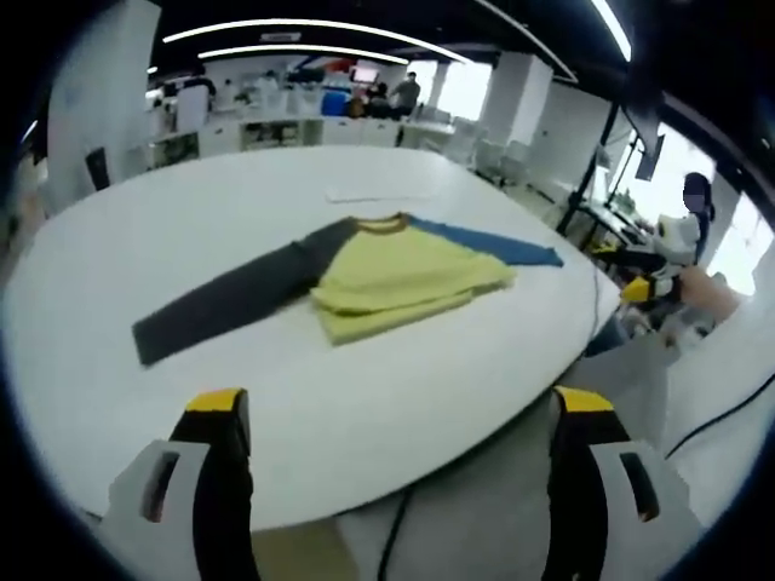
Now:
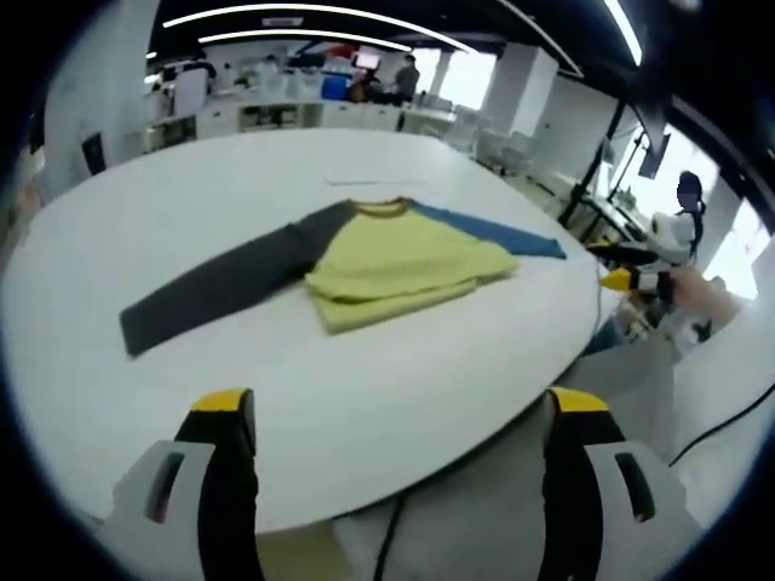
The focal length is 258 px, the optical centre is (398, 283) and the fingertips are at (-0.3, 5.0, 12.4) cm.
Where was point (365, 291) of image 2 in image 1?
[367, 303]
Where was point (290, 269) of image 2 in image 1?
[295, 284]
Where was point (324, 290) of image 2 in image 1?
[329, 304]
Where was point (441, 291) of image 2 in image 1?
[439, 302]
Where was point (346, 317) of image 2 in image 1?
[350, 329]
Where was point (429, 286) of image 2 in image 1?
[428, 297]
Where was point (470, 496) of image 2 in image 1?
[473, 493]
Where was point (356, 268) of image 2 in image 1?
[359, 282]
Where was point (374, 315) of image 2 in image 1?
[376, 326]
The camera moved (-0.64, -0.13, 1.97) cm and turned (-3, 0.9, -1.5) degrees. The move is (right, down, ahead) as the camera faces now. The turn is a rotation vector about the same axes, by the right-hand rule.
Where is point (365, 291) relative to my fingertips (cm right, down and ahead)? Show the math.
Match in image 1: (367, 303)
Lens distortion: small
Corrected for the turn = (367, 303) rotated by (3, -0.9, 1.5) degrees = (363, 289)
Parallax in x = 363 - 365 = -2 px, too small to triangulate
Estimated depth ≈ 33.0 cm
Right of the camera = (x - centre x) × depth / focal length = (365 - 398) × 33.0 / 258 = -4.2 cm
Down from the camera = (y - centre y) × depth / focal length = (291 - 283) × 33.0 / 258 = 1.0 cm
Offset = (right, down, depth) - fingertips = (-4.2, 1.0, 33.0) - (-0.3, 5.0, 12.4) = (-3.9, -4.0, 20.6) cm
Between the fingers? no
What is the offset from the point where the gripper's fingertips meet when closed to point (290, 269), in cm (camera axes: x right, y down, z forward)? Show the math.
Match in image 1: (295, 284)
Lens distortion: small
Corrected for the turn = (295, 284) rotated by (3, -0.9, 1.5) degrees = (290, 268)
Parallax in y = 268 - 269 = -1 px, too small to triangulate
Estimated depth ≈ 32.4 cm
Right of the camera ≈ -14.6 cm
Down from the camera ≈ -1.9 cm
Offset = (right, down, depth) - fingertips = (-14.6, -1.9, 32.4) - (-0.3, 5.0, 12.4) = (-14.3, -6.9, 20.0) cm
Between the fingers? no
